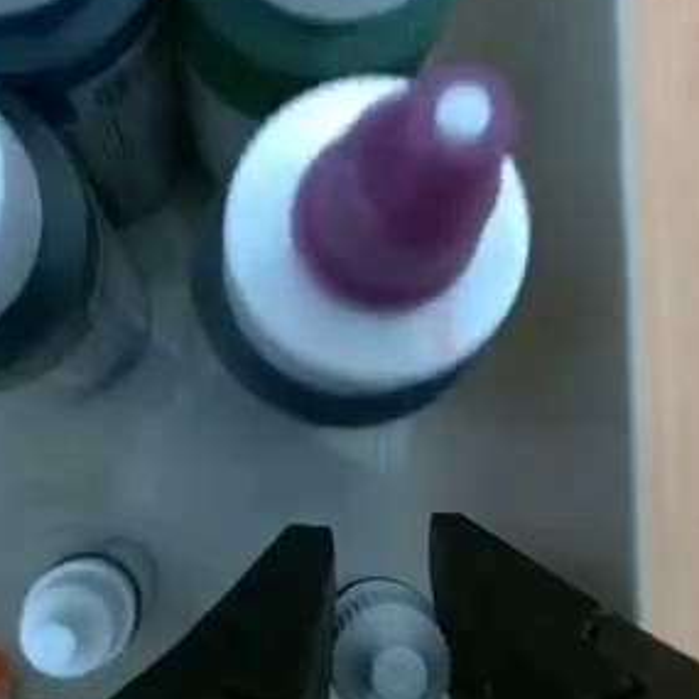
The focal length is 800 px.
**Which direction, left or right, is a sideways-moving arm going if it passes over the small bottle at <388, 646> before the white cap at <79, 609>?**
Left.

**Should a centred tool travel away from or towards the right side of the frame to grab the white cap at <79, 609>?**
Away from.

